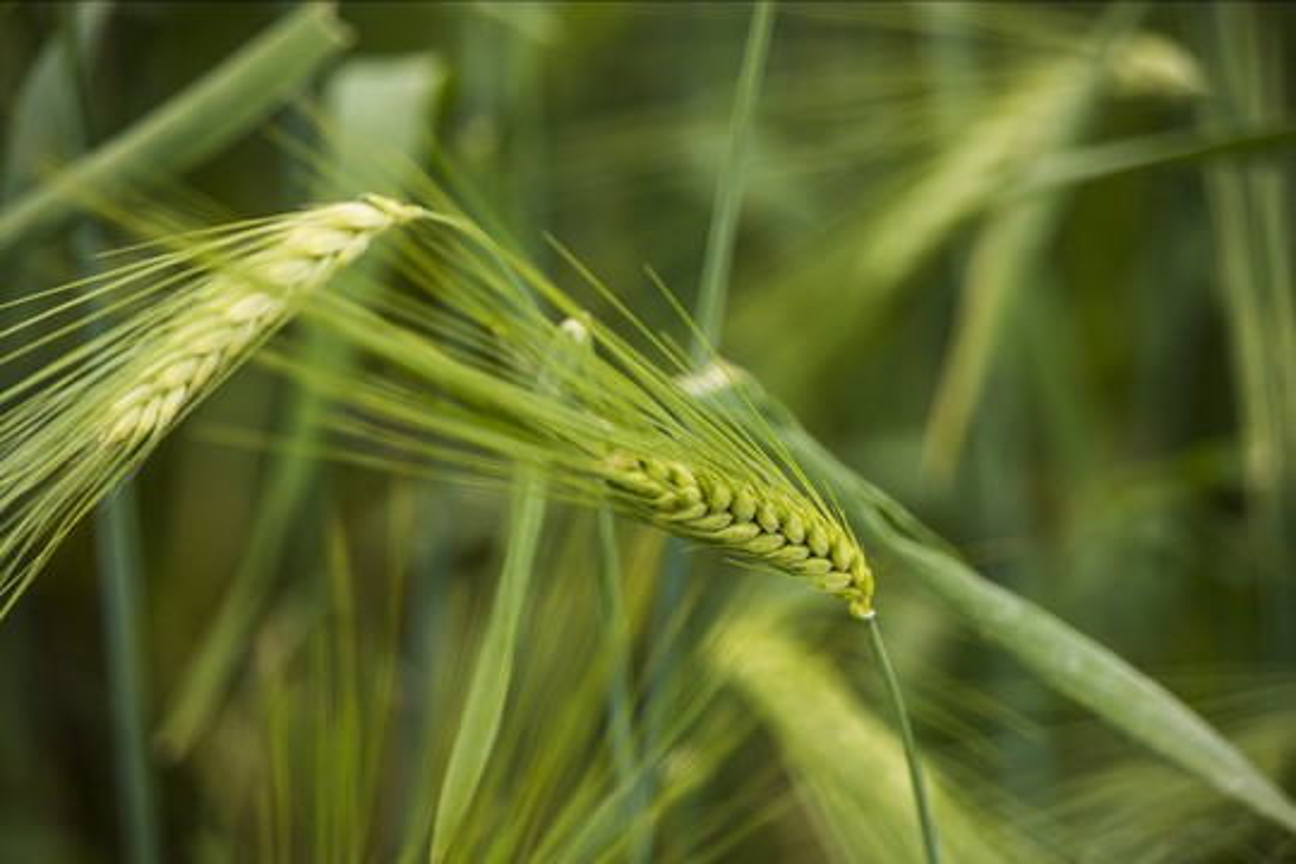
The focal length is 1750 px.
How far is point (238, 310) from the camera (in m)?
0.359
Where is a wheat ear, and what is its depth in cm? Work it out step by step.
Pixel: (745, 524)
Endpoints: (606, 464), (872, 579)
Apparent size = sqrt((872 - 606)^2 + (579 - 464)^2) = 290 px
Actual size: about 6.0 cm
Distance = focal length * actual size / apparent size = 1750 * 6.0 / 290 = 36.2 cm
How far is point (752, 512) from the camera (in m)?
0.363
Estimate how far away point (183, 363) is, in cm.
35.2
